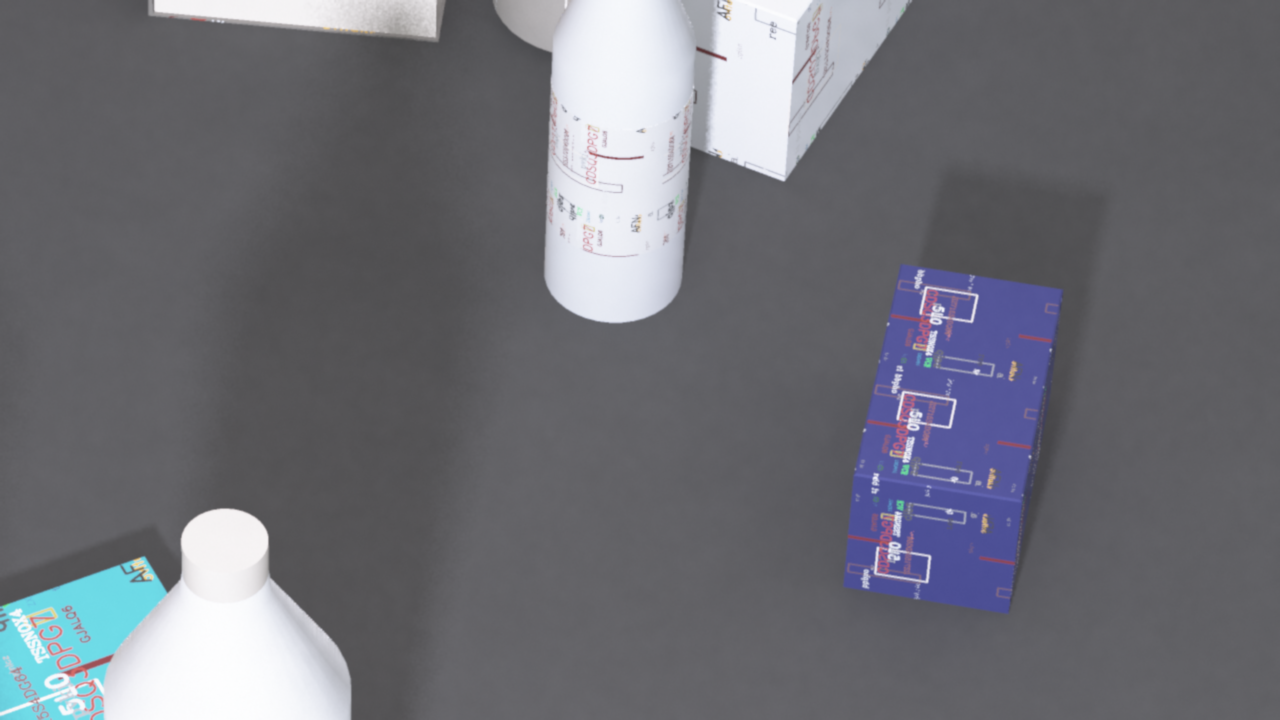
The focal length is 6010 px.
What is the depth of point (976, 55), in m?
2.723
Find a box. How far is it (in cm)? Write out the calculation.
Location: (952, 439)
Edges: (920, 599), (982, 277)
Size in the image = sqrt((982 - 920)**2 + (599 - 277)**2) = 328 px
Real size ~ 14.1 cm
Depth = focal length * real size / size in the image = 6010 * 14.1 / 328 = 258.4 cm
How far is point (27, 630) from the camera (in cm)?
242.8
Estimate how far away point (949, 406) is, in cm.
247.2
